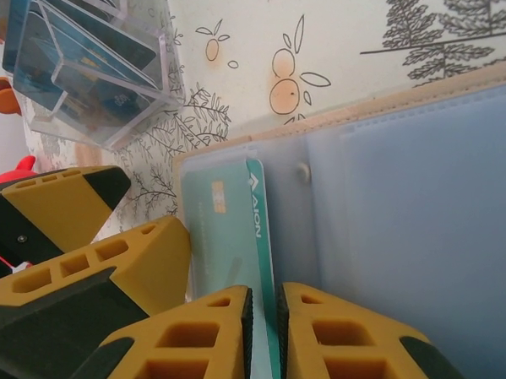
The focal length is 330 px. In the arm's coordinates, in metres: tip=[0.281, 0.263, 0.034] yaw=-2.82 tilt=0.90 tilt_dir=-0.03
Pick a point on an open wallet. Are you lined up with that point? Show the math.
Open wallet: pixel (415, 188)
Spot straight below the gripper: (276, 295)
Error right in the image ~ 0.032 m
Error up in the image ~ 0.036 m
Image right, in the arm's axes = (cos(yaw), sin(yaw)) = (cos(-2.82), sin(-2.82)) = (-0.949, -0.316)
Image up, in the arm's axes = (-sin(yaw), cos(yaw)) = (0.316, -0.949)
Move = error right * image right + error up * image up = 0.032 * (-0.949, -0.316) + 0.036 * (0.316, -0.949) = (-0.019, -0.044) m
Target = tip + move = (0.281, 0.263) + (-0.019, -0.044) = (0.262, 0.219) m
Distance to move = sqrt((-0.019)**2 + (-0.044)**2) = 0.048 m
Lined up (within 0.02 m)? 0.048 >= 0.02, so no
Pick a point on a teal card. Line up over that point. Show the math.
Teal card: pixel (256, 222)
Spot straight below the gripper: (276, 295)
Error right in the image ~ -0.010 m
Error up in the image ~ 0.019 m
Image right, in the arm's axes = (cos(yaw), sin(yaw)) = (cos(-2.82), sin(-2.82)) = (-0.949, -0.316)
Image up, in the arm's axes = (-sin(yaw), cos(yaw)) = (0.316, -0.949)
Move = error right * image right + error up * image up = -0.010 * (-0.949, -0.316) + 0.019 * (0.316, -0.949) = (0.015, -0.015) m
Target = tip + move = (0.281, 0.263) + (0.015, -0.015) = (0.296, 0.248) m
Distance to move = sqrt(0.015**2 + (-0.015)**2) = 0.021 m
Lined up already (within 0.02 m)? 0.021 >= 0.02, so no
